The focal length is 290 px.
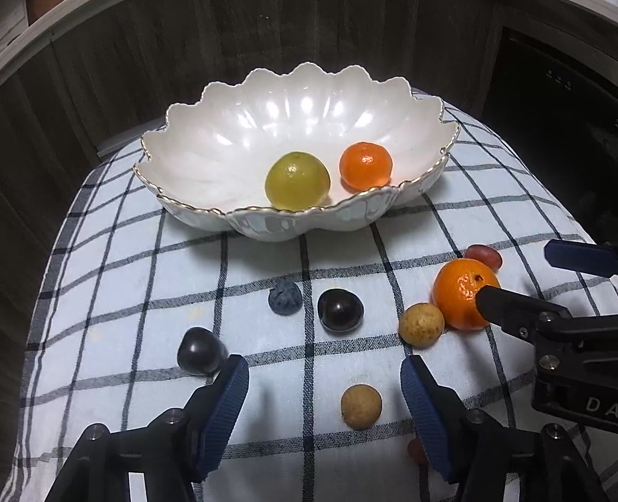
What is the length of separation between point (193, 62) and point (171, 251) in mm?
478

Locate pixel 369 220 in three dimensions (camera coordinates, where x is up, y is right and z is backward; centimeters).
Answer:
(2.0, 3.8, -18.0)

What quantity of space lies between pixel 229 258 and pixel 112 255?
12.3 cm

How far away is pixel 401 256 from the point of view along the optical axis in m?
0.207

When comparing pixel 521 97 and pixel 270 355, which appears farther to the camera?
pixel 521 97

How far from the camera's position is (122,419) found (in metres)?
0.136

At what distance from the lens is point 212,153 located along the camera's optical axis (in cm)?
29.2

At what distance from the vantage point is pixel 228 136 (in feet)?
1.018

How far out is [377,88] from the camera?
0.982 ft

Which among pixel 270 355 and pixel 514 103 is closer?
pixel 270 355

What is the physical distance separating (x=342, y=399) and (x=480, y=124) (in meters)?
0.421

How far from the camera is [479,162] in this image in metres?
0.280

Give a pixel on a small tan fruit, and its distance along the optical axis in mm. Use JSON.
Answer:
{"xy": [361, 406], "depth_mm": 126}

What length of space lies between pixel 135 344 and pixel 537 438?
0.226 m

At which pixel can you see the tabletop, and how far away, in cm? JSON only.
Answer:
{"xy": [106, 305], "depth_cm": 19.3}

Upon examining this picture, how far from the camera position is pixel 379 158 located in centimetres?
22.3

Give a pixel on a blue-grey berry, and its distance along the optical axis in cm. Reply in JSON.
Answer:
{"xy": [284, 297], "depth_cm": 17.8}

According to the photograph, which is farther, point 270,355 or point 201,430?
point 270,355

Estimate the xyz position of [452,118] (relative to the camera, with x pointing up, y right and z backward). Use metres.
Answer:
(0.195, 0.198, -0.347)

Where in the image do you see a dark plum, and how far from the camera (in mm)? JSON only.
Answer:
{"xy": [201, 350], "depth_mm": 151}

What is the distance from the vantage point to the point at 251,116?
324mm
